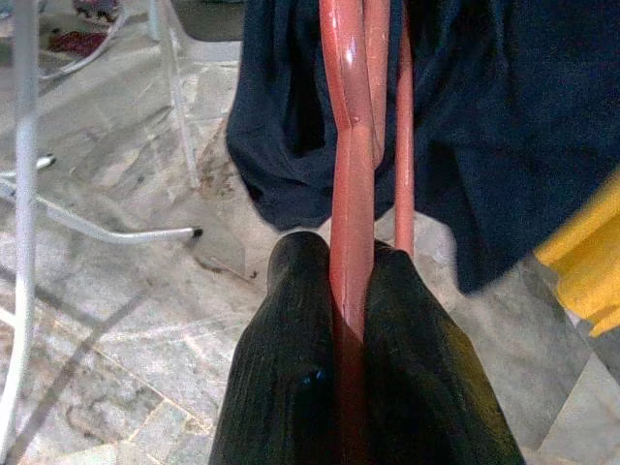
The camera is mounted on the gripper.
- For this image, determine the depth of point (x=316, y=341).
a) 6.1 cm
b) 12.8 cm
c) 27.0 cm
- a
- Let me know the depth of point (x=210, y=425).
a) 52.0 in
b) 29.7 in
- b
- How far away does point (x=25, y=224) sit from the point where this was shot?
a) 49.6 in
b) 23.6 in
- b
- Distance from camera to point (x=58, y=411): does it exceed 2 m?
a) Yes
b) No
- b
